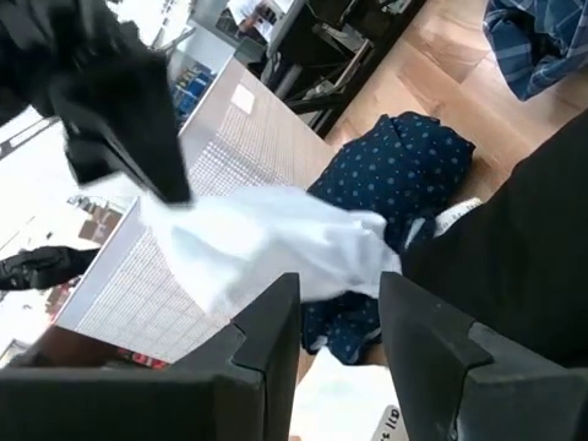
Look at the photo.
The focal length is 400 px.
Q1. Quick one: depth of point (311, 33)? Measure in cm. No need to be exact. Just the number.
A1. 104

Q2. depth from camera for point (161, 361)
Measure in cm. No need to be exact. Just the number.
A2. 55

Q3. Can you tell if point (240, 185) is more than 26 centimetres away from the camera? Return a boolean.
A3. true

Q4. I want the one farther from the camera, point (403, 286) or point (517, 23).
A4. point (517, 23)

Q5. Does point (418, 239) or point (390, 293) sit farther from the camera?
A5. point (418, 239)

